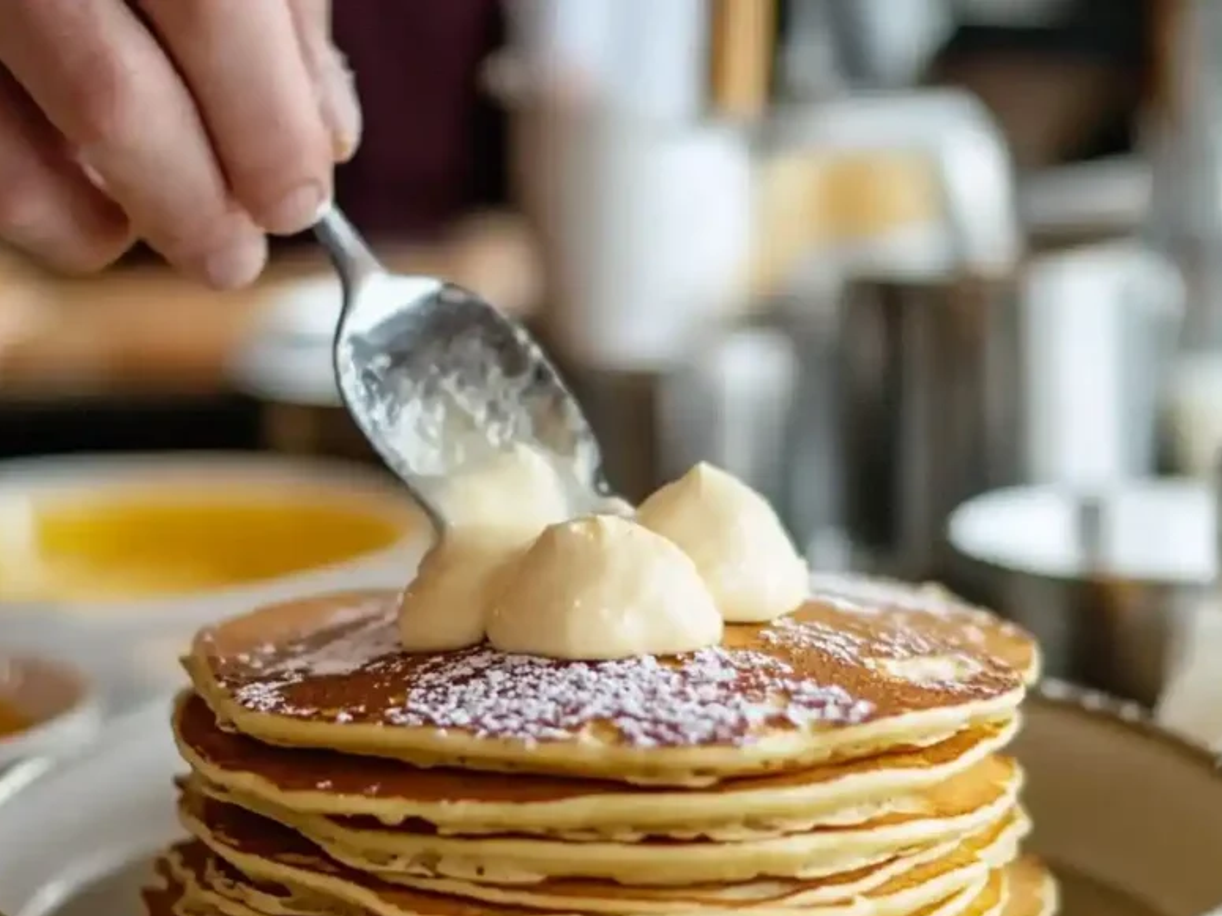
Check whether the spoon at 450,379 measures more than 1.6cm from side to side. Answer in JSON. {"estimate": true}
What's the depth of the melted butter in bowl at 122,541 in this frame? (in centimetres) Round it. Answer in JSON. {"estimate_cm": 85}
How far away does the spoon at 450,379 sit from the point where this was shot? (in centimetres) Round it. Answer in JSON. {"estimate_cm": 60}
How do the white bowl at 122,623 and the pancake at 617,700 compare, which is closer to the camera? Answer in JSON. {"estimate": "pancake"}
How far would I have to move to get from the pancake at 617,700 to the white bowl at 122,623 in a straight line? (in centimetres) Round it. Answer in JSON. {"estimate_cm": 22}
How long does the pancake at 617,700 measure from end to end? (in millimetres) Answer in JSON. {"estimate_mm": 137}
